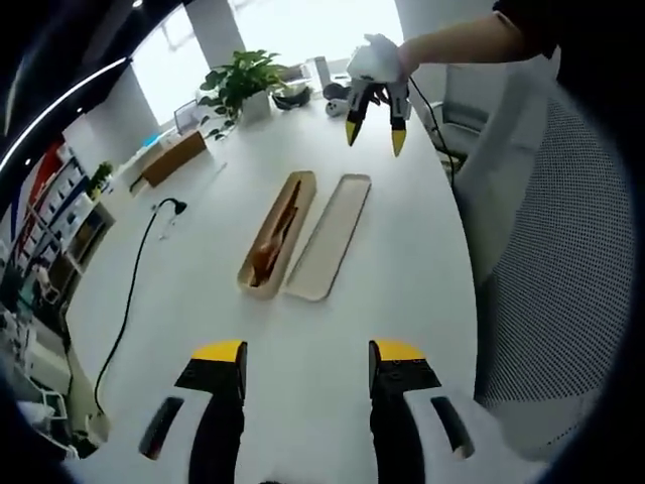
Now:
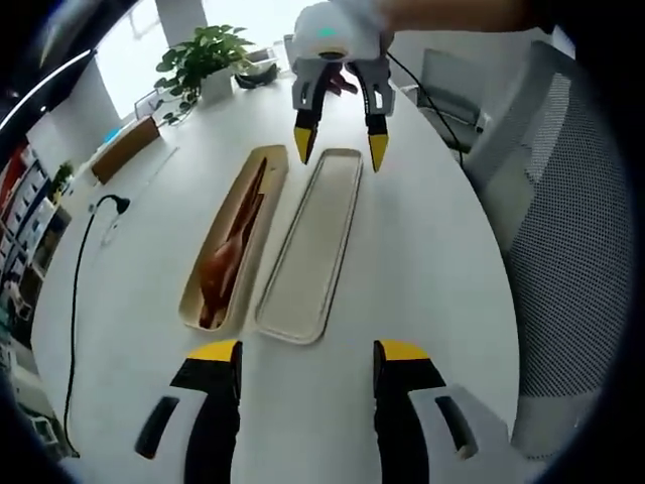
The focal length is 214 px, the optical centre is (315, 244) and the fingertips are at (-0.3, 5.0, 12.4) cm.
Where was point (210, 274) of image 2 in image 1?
[259, 258]
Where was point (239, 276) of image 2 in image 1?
[278, 261]
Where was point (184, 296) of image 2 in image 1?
[241, 270]
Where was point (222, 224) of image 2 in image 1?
[268, 226]
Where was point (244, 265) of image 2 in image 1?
[281, 256]
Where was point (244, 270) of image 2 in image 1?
[281, 259]
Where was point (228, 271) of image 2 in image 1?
[271, 256]
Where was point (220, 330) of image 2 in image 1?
[264, 289]
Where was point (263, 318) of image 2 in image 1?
[291, 284]
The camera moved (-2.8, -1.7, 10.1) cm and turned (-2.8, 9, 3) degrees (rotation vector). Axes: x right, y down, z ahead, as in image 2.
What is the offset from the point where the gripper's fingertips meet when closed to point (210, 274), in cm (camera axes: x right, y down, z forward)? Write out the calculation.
Same point in image 1: (259, 258)
Lens distortion: too large to triangulate
Estimated depth ≈ 16.9 cm
Right of the camera ≈ -9.1 cm
Down from the camera ≈ 2.6 cm
From the fingertips = (right, down, depth) - fingertips = (-9.1, 2.6, 16.9) - (-0.3, 5.0, 12.4) = (-8.8, -2.4, 4.5) cm
Would the fingertips close on that exact spot? no
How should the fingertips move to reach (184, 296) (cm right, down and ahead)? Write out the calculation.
Same point in image 1: (241, 270)
Lens distortion: too large to triangulate
Estimated depth ≈ 15.2 cm
Right of the camera ≈ -10.9 cm
Down from the camera ≈ 4.4 cm
From the fingertips = (right, down, depth) - fingertips = (-10.9, 4.4, 15.2) - (-0.3, 5.0, 12.4) = (-10.6, -0.6, 2.8) cm
Would the fingertips close on that exact spot? no
